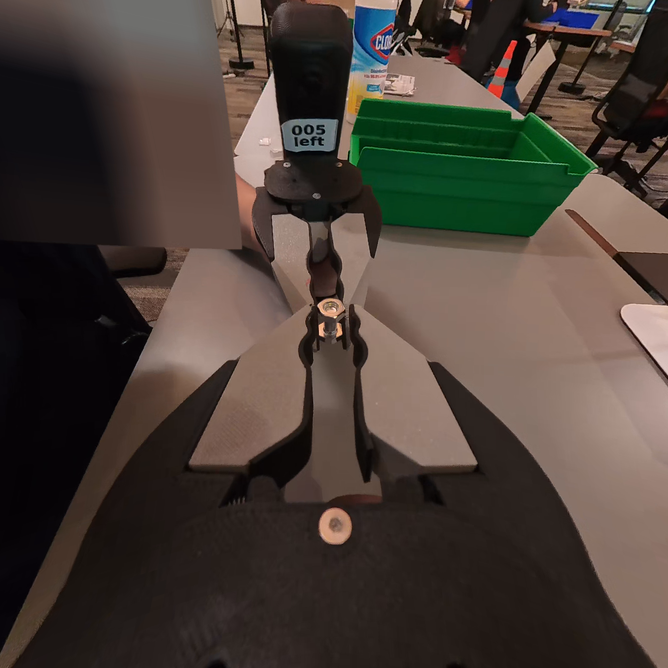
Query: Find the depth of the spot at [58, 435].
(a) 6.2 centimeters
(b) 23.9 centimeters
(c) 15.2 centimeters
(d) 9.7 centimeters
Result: b
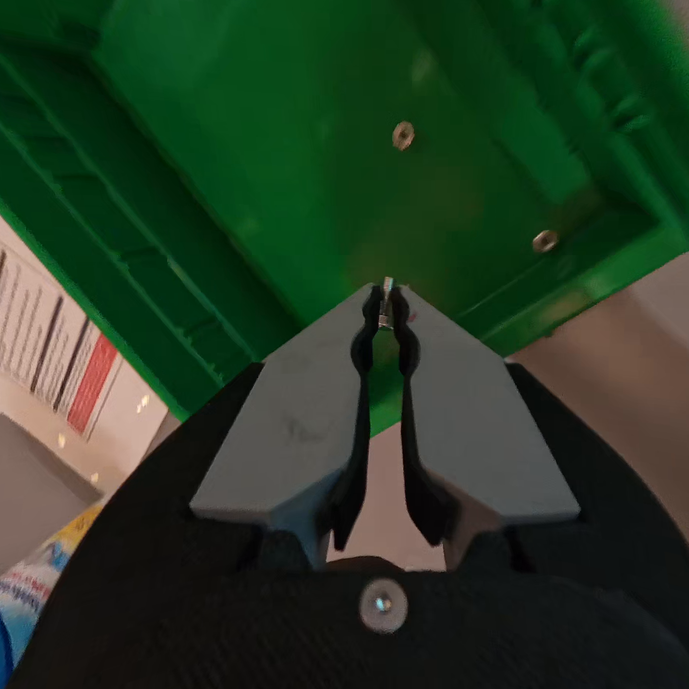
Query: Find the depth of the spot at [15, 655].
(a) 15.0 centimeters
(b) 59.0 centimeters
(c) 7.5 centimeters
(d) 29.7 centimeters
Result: d
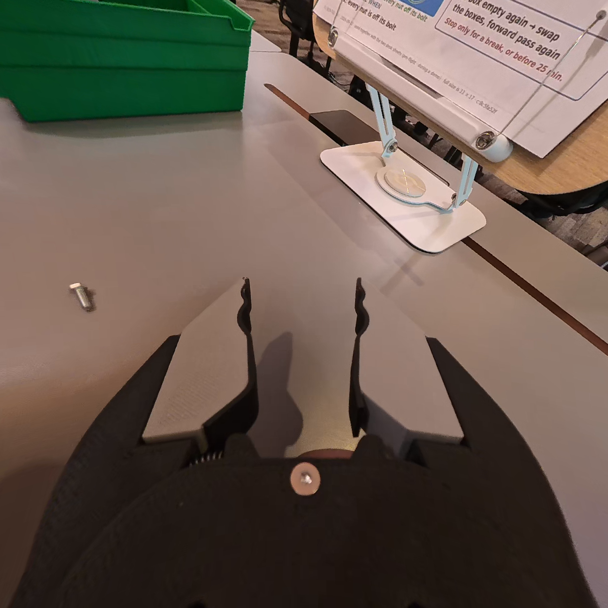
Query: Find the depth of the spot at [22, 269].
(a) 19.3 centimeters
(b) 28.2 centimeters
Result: a
